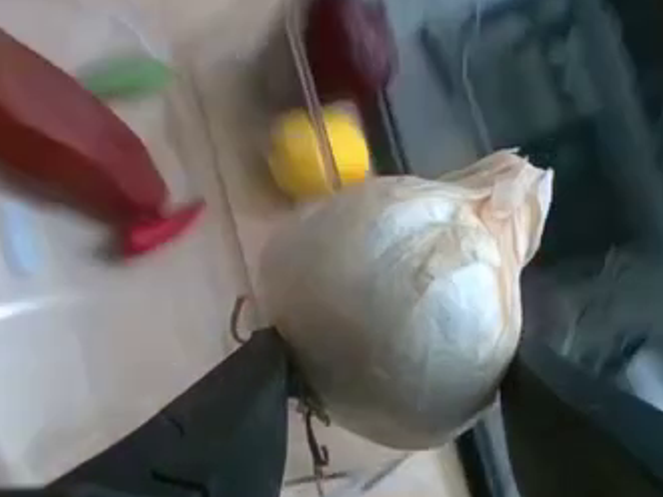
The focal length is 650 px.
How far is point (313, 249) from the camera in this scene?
0.321 ft

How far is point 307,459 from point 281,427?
28.2cm

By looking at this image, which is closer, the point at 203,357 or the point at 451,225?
the point at 451,225

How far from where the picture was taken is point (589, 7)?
8.479ft

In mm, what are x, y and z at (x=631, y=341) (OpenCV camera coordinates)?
(1303, 404, 2798)

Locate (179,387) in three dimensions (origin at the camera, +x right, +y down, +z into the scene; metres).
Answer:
(-0.073, 0.067, 0.311)

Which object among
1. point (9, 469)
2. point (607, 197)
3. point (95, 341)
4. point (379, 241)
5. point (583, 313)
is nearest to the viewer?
point (379, 241)

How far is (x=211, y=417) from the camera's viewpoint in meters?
0.073

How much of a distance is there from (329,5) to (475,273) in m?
0.290

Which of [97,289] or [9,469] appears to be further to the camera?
[97,289]

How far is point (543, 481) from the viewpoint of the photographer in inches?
3.39

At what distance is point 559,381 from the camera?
0.283ft

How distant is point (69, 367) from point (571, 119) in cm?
260.8

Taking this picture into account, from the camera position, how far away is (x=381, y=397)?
0.308 ft

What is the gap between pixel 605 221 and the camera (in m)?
2.406

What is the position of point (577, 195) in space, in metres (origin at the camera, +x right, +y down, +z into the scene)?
(0.939, -0.202, 2.466)

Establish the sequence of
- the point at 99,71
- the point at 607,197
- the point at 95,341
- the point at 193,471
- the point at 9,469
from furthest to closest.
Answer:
the point at 607,197 > the point at 99,71 > the point at 95,341 > the point at 9,469 > the point at 193,471

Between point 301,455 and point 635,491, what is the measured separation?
31.2cm

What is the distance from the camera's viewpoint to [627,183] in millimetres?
2368

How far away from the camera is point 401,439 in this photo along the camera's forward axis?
9.9cm

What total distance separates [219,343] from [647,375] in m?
2.899

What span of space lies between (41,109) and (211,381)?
208mm

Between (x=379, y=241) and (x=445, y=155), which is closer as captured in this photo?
(x=379, y=241)
